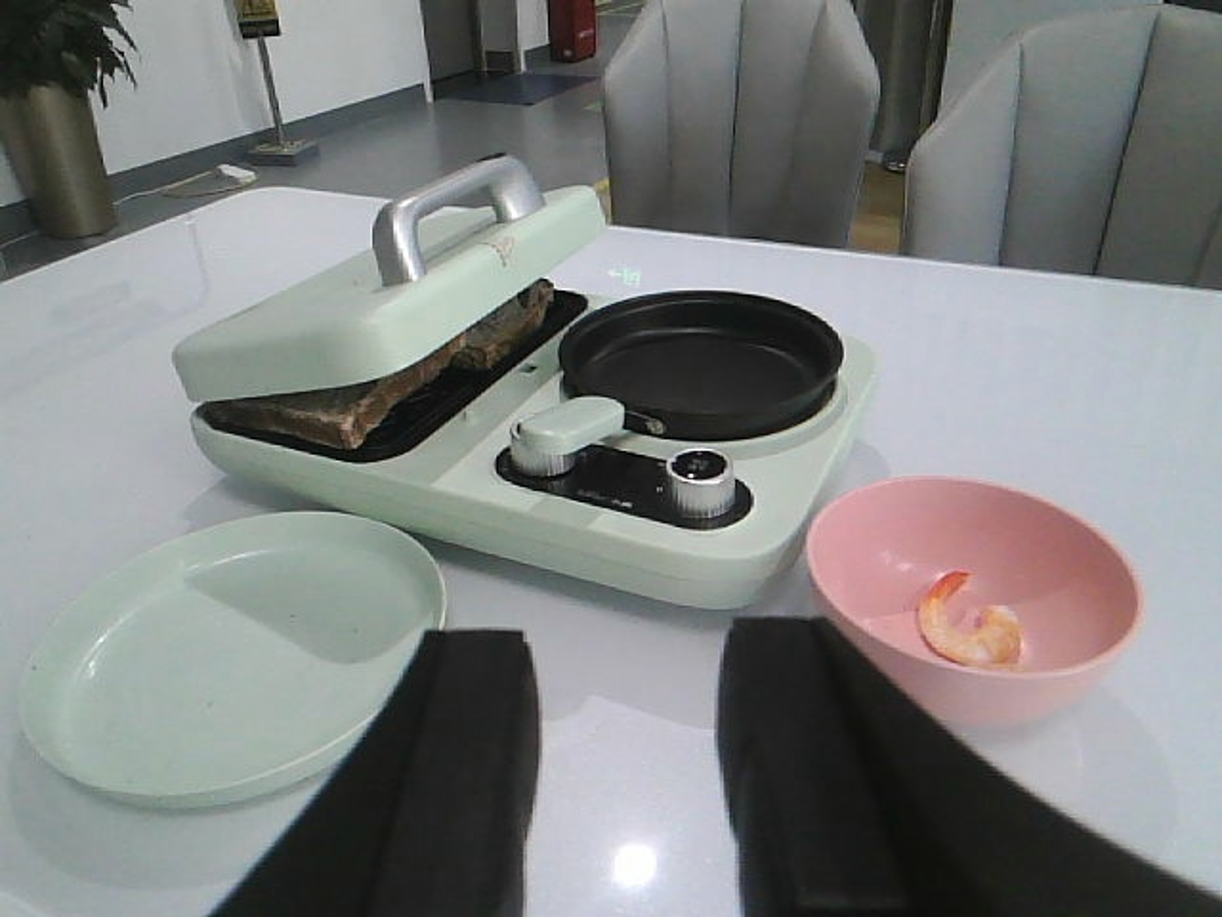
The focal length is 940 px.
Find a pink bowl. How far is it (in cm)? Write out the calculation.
Pixel: (898, 533)
Opposite edges: (865, 487), (1086, 689)
Size in pixels = √((1086 − 865)² + (689 − 487)²) = 299 px
True size ≈ 13.1 cm
Depth = focal length × true size ÷ size in pixels = 940 × 13.1 ÷ 299 = 41.2 cm
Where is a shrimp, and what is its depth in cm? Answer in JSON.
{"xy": [990, 644], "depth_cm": 41.9}
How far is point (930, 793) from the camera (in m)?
0.074
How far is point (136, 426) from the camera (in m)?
0.651
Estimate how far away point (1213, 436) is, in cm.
59.1
